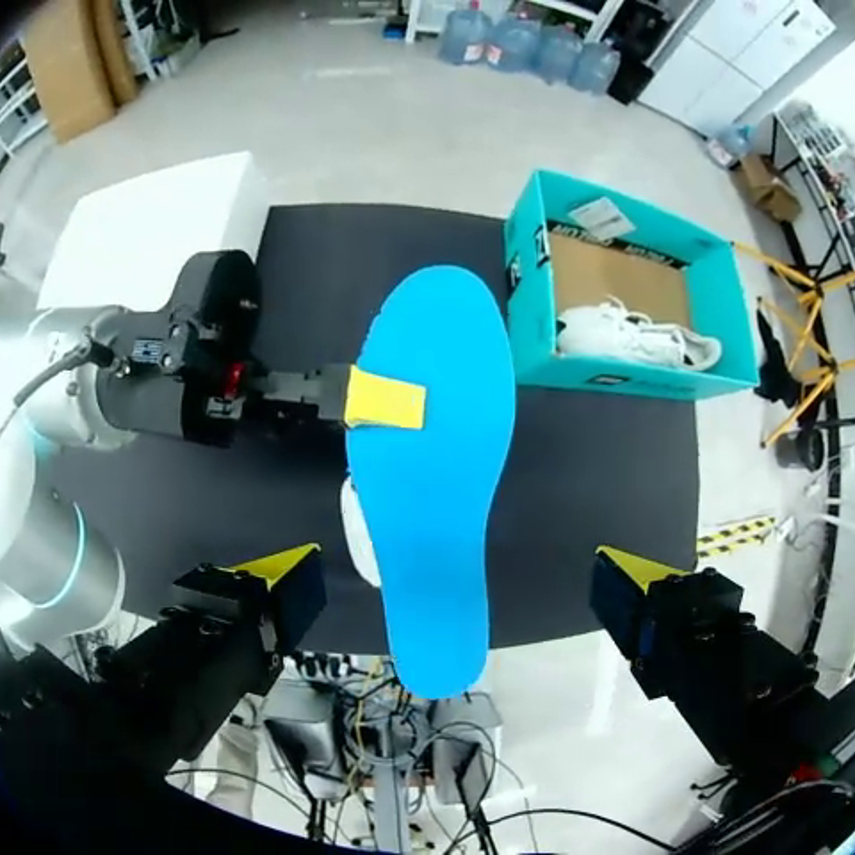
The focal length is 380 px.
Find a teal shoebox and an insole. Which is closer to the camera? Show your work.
Teal shoebox: pixel (586, 244), depth ≈ 60.8 cm
Insole: pixel (424, 481), depth ≈ 19.0 cm
Depths: 19.0 < 60.8
Answer: insole
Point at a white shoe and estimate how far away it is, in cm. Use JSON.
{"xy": [610, 330], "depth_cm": 51.1}
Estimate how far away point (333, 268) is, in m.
0.53
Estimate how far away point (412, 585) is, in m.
0.19
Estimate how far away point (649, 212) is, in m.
0.49
